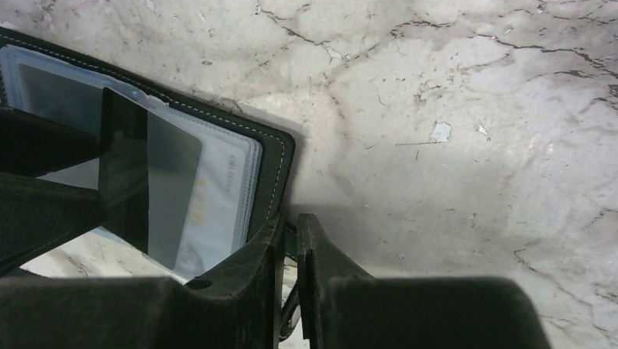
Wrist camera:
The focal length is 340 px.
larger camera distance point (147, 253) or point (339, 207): point (147, 253)
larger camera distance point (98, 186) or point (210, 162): point (98, 186)
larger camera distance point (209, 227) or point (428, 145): point (209, 227)
